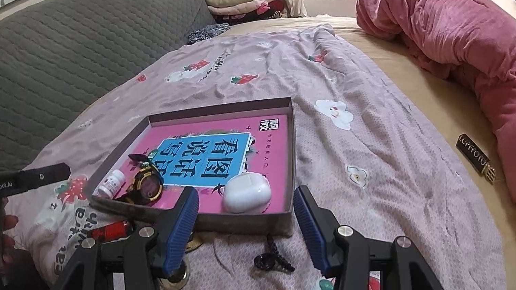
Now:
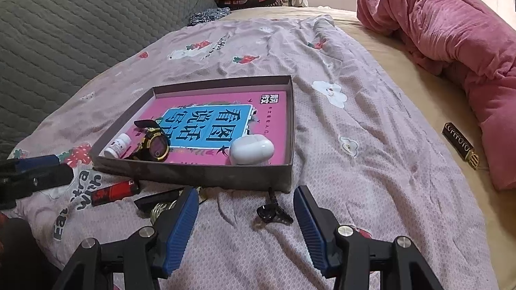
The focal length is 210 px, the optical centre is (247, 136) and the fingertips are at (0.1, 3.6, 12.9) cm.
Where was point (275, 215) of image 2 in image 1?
[274, 263]
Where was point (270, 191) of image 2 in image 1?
[268, 237]
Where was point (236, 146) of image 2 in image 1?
[230, 190]
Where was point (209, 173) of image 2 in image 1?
[203, 217]
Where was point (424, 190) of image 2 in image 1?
[440, 219]
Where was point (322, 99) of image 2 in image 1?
[326, 122]
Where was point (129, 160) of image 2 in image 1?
[121, 202]
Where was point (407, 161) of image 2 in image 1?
[421, 187]
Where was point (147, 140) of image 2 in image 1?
[137, 181]
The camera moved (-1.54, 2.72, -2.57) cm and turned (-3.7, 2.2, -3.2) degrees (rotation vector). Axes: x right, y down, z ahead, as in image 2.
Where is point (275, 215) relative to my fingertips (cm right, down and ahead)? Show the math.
In image 1: (274, 263)
Lens distortion: too large to triangulate
Depth ≈ 19.2 cm
Right of the camera ≈ 2.7 cm
Down from the camera ≈ 7.6 cm
From the fingertips = (right, down, depth) − fingertips = (2.7, 7.6, 19.2) − (0.1, 3.6, 12.9) = (2.6, 4.0, 6.3) cm
Would the fingertips close on that exact spot? no
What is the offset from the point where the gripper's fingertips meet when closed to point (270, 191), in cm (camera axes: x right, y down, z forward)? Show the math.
In image 1: (268, 237)
Lens distortion: too large to triangulate
Depth ≈ 21.6 cm
Right of the camera = (x − centre x) × depth / focal length = (270 − 247) × 21.6 / 210 = 2.4 cm
Down from the camera = (y − centre y) × depth / focal length = (191 − 136) × 21.6 / 210 = 5.7 cm
From the fingertips = (right, down, depth) − fingertips = (2.4, 5.7, 21.6) − (0.1, 3.6, 12.9) = (2.3, 2.1, 8.7) cm
Would the fingertips close on that exact spot? no
